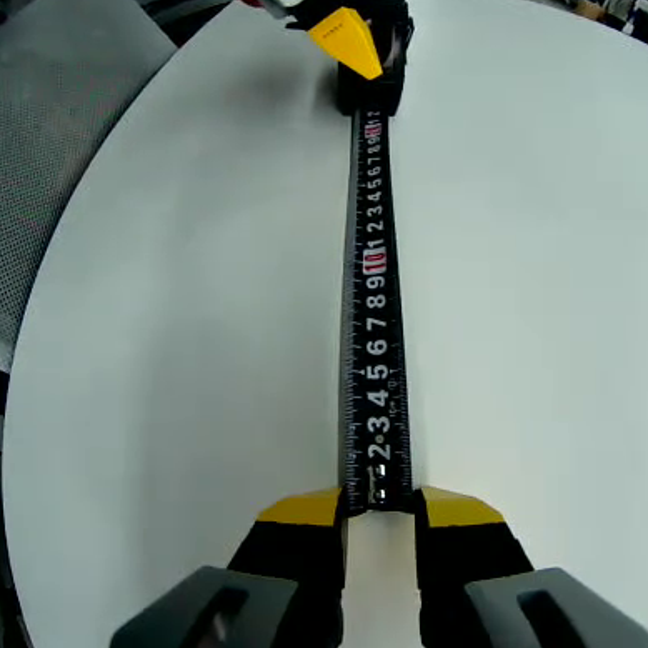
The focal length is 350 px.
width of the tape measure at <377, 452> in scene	2.2 cm
